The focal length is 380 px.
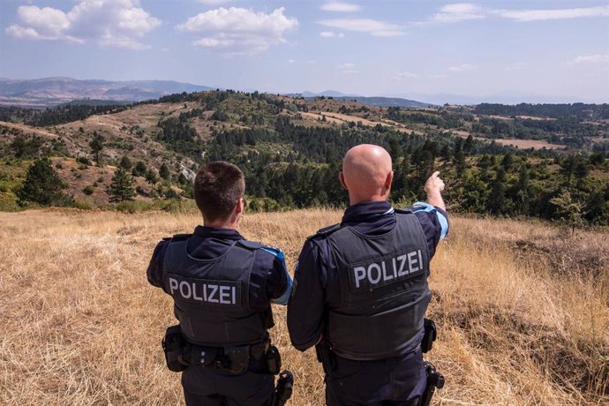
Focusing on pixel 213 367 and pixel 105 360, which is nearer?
pixel 213 367

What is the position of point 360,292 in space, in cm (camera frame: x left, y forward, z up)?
(-31, 209, -49)

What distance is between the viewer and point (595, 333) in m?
3.70

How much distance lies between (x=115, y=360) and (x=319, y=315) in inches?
110

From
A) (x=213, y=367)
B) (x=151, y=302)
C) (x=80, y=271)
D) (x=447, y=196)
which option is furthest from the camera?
(x=447, y=196)

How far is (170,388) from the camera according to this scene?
341cm

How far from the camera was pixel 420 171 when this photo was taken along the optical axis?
206 feet

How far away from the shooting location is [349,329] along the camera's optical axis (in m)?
2.15

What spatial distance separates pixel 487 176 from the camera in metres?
58.1

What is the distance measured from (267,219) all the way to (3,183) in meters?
35.3

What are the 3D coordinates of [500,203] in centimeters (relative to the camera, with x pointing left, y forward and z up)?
(-2446, 4778, -5)

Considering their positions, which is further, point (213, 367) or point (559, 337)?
point (559, 337)

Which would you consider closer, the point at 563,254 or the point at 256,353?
the point at 256,353

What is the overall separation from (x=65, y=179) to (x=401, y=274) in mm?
50470

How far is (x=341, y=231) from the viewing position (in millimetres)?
2131

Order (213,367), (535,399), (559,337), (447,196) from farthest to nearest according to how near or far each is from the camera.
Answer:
1. (447,196)
2. (559,337)
3. (535,399)
4. (213,367)

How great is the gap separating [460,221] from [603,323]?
864 cm

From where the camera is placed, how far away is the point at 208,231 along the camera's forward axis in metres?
2.32

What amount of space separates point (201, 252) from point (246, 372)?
77cm

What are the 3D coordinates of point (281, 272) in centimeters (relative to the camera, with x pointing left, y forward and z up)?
(13, 226, -41)

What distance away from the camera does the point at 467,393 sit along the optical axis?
3.28m

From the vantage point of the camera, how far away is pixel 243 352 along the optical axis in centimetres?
225

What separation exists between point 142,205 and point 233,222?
24.0 meters
